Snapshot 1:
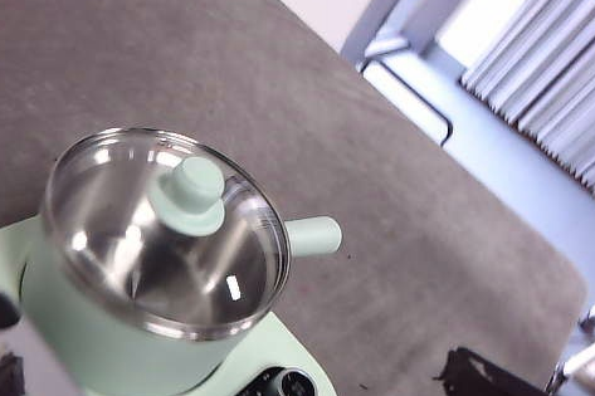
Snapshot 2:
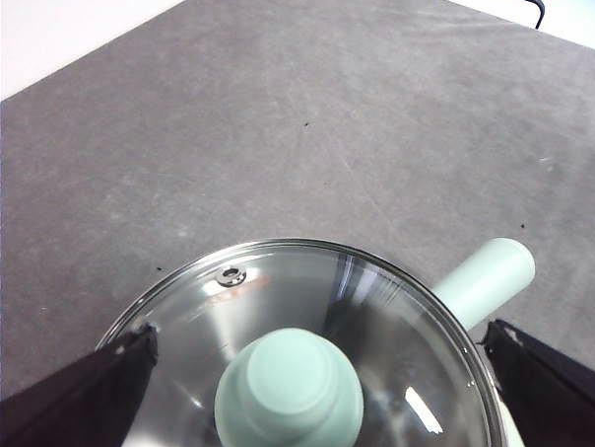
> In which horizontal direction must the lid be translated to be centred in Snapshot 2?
left
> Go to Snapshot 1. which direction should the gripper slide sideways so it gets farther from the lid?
right
